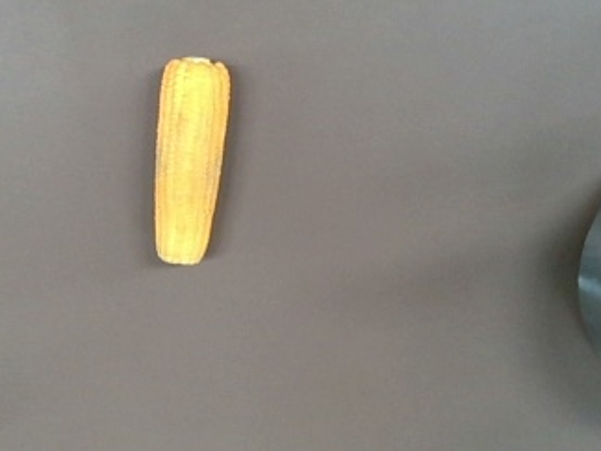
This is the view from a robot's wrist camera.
How long is the corn located at (195, 86) from one end to the other? Report lengths in centimetres.
15.5
gripper aperture needed for the corn located at (195, 86)? Report lengths in centimetres.
4.8
